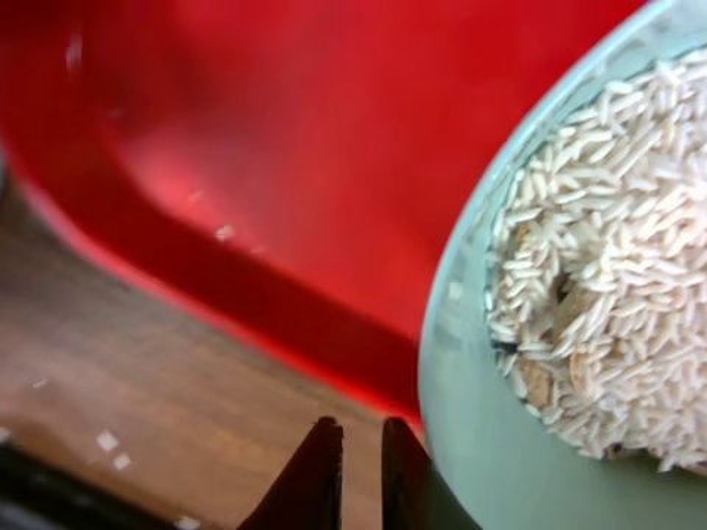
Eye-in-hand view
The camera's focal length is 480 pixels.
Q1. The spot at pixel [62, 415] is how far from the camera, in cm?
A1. 16.7 centimetres.

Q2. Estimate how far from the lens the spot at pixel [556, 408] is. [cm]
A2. 11.3 centimetres.

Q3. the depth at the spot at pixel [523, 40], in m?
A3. 0.098 metres.

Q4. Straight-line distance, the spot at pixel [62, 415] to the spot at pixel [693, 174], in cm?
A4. 19.8 centimetres.

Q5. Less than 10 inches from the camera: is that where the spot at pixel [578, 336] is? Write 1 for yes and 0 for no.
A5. 1

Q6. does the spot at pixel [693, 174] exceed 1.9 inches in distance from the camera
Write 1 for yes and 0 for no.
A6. 1

